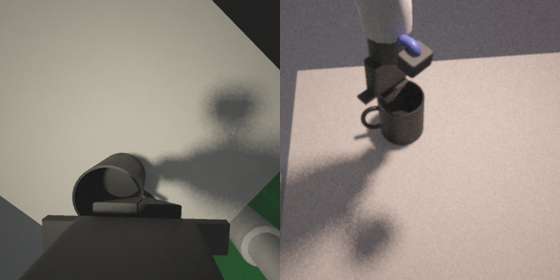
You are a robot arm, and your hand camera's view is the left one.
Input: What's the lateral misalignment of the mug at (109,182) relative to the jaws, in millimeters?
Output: 76 millimeters to the left
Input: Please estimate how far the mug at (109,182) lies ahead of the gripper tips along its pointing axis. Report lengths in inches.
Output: 5.8 inches
